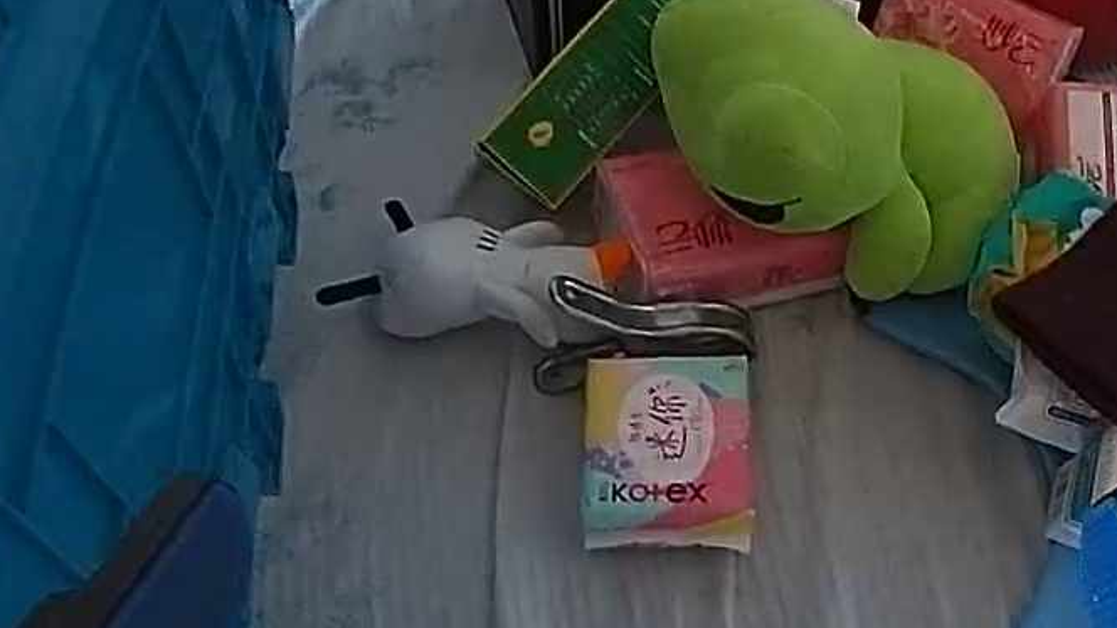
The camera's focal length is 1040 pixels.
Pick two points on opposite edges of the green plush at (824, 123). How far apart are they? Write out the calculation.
Physical size ~ 9.9 cm
Edge pixels: (768, 227), (872, 36)
Size in the image = sqrt((872 - 768)**2 + (227 - 36)**2) = 217 px
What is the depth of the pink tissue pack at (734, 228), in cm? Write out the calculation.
Physical size ~ 12.3 cm
Edge pixels: (601, 220), (846, 236)
Size in the image = sqrt((846 - 601)**2 + (236 - 220)**2) = 246 px
Depth = focal length * physical size / size in the image = 1040 * 12.3 / 246 = 52.0 cm
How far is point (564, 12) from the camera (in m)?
0.614
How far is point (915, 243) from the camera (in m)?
0.494
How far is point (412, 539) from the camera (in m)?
0.447
